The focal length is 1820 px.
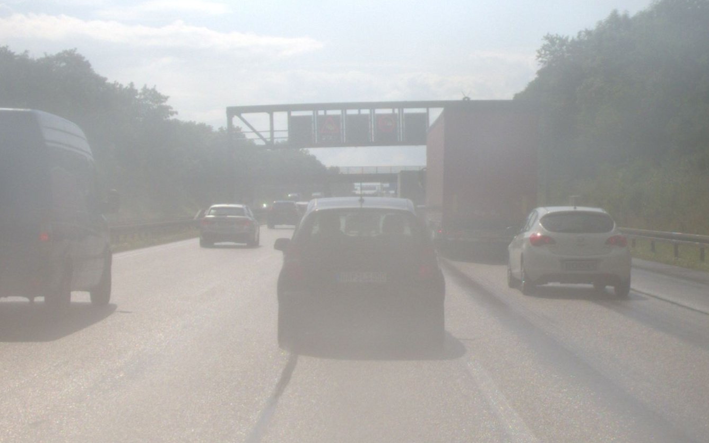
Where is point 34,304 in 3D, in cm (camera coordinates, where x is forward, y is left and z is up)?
(2243, 393, -101)

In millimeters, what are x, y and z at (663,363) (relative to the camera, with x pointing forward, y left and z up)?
(17324, -2952, -1343)

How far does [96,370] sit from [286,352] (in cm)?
251

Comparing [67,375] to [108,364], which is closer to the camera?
[67,375]

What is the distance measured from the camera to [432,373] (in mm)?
16157

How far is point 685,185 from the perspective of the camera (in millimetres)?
71889

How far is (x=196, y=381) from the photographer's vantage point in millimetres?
15395

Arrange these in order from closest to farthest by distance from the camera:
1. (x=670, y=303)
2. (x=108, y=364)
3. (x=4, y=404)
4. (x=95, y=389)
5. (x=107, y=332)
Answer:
(x=4, y=404), (x=95, y=389), (x=108, y=364), (x=107, y=332), (x=670, y=303)

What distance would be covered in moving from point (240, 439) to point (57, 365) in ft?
18.1

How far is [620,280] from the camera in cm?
2892

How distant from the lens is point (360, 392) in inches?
570

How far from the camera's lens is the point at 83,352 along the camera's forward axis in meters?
18.2

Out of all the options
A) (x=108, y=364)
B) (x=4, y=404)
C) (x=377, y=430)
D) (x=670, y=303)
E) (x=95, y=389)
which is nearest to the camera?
(x=377, y=430)

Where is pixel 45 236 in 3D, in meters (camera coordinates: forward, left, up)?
(21.63, 3.66, -0.18)

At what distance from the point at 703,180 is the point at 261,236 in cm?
2049

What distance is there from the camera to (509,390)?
1473cm

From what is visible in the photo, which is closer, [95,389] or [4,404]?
[4,404]

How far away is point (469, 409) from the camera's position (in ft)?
44.1

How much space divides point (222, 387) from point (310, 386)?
717mm

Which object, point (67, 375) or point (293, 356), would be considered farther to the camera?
point (293, 356)

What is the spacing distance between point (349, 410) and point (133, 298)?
14703mm

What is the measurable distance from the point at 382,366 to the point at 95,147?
368 inches

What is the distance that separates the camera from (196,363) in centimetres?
1700
